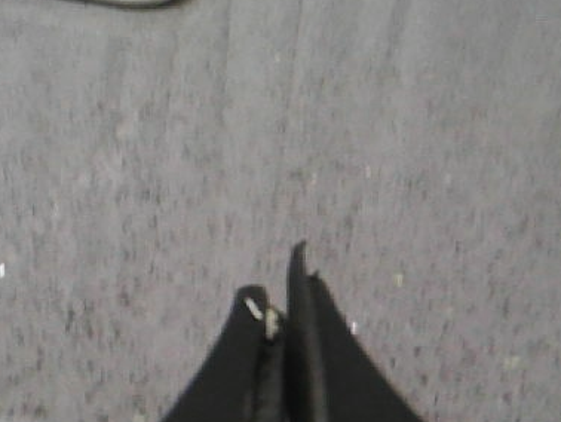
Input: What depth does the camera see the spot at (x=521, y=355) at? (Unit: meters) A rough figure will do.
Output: 0.24 m
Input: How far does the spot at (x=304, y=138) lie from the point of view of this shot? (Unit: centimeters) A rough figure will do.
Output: 33 cm
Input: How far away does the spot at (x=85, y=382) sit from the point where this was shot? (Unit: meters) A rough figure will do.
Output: 0.21 m
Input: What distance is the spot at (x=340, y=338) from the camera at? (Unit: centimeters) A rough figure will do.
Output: 10 cm
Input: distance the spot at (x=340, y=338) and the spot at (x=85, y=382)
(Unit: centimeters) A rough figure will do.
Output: 13 cm
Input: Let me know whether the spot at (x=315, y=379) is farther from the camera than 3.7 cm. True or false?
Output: true
